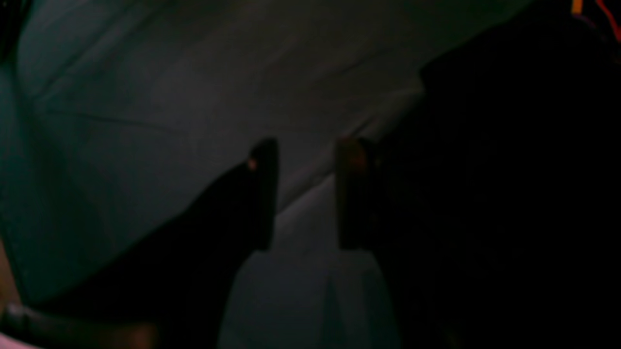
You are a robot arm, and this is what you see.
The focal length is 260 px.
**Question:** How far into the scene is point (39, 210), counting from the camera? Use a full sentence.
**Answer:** In camera coordinates, point (39, 210) has a depth of 27.1 cm.

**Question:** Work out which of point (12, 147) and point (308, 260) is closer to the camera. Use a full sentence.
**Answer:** When point (12, 147) and point (308, 260) are compared by distance to the camera, the closer is point (308, 260).

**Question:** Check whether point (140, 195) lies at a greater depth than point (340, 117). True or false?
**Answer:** True.

